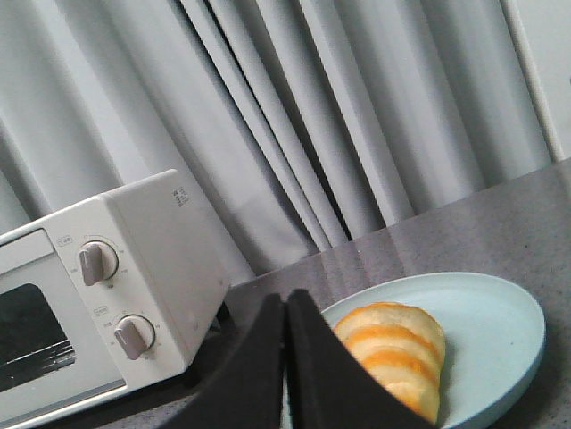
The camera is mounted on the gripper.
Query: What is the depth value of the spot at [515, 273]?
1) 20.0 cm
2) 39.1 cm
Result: 2) 39.1 cm
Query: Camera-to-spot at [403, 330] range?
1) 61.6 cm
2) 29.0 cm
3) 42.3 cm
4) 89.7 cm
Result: 2) 29.0 cm
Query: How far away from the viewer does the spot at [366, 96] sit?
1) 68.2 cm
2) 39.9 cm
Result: 1) 68.2 cm
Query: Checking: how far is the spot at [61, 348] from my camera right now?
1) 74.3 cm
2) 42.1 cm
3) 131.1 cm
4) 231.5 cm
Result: 2) 42.1 cm
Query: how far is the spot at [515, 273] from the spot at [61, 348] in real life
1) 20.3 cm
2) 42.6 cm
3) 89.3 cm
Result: 2) 42.6 cm
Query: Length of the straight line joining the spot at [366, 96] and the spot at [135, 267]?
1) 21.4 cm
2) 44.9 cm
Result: 2) 44.9 cm
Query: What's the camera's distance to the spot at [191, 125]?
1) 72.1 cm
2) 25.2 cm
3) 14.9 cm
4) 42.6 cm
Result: 1) 72.1 cm
